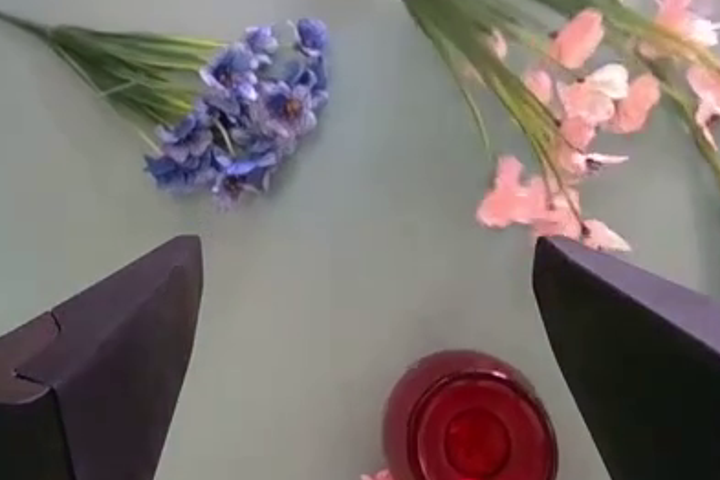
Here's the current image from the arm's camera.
Question: How big a vertical shift, in the gripper frame, aims the gripper at the red vase located at (471, 436)? A rough figure will do.
Answer: Viewed through the wrist-mounted camera, the red vase located at (471, 436) is displaced vertically from the gripper's boresight by 85 mm down.

Question: To get my fingers lined up with the red vase located at (471, 436), which way and how far do I move sideways? A rough figure will do.
Answer: Measured left/right from the fingertips, the red vase located at (471, 436) sits 33 mm to the right.

Question: how far do I still have to push forward to be even with the red vase located at (471, 436)
A rough figure will do.
Answer: Looking down the gripper's axis, the fingertips are behind the red vase located at (471, 436) by 45 mm.

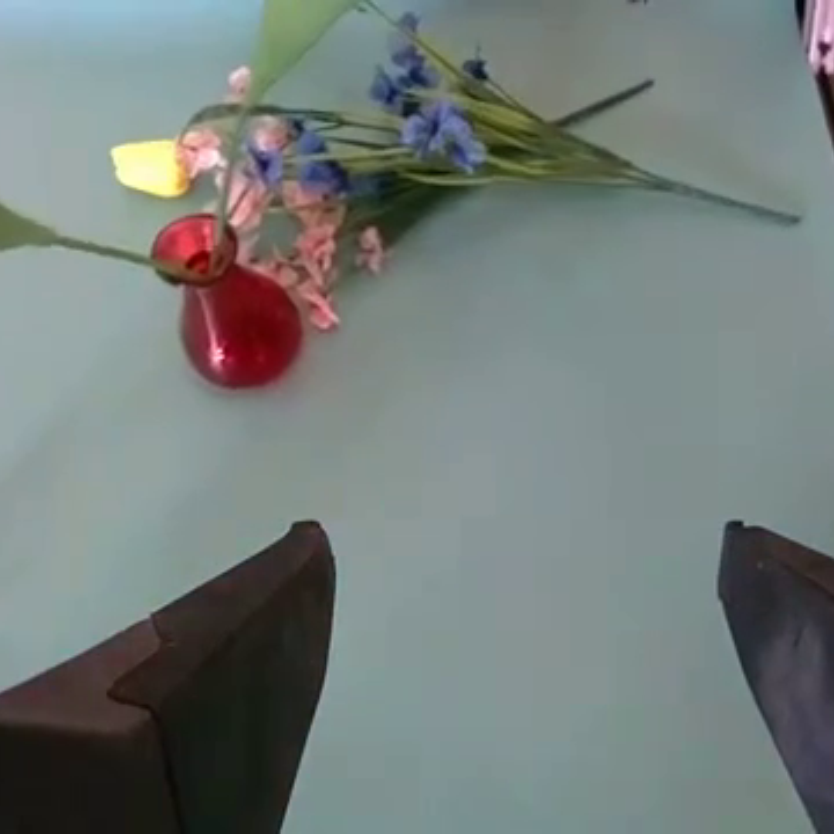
Question: To get my fingers lined up with the red vase located at (237, 325), which way and how far do I move sideways? A rough figure will do.
Answer: Measured left/right from the fingertips, the red vase located at (237, 325) sits 134 mm to the left.

Question: how far do I still have to push forward to be even with the red vase located at (237, 325)
A rough figure will do.
Answer: Looking down the gripper's axis, the fingertips are behind the red vase located at (237, 325) by 300 mm.

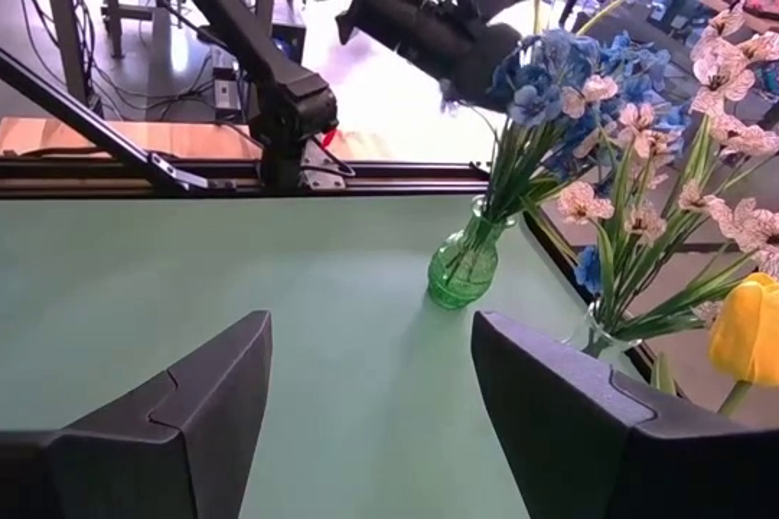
Question: To get my fingers lined up with the yellow tulip bud located at (758, 330), which way and how far do I move sideways? A rough figure will do.
Answer: Measured left/right from the fingertips, the yellow tulip bud located at (758, 330) sits 153 mm to the right.

Question: how far do I still have to push forward to be even with the yellow tulip bud located at (758, 330)
A rough figure will do.
Answer: Looking down the gripper's axis, the fingertips are behind the yellow tulip bud located at (758, 330) by 64 mm.

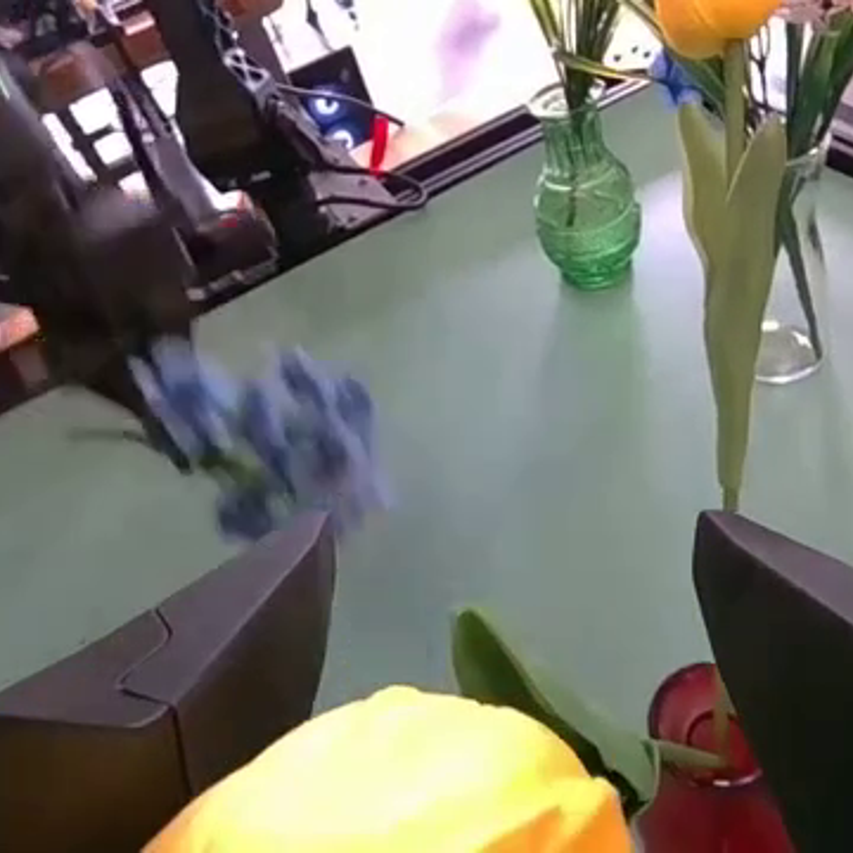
Question: To get my fingers lined up with the yellow bud located at (406, 778), which way and how far do I move sideways? A rough figure will do.
Answer: Measured left/right from the fingertips, the yellow bud located at (406, 778) sits 15 mm to the left.

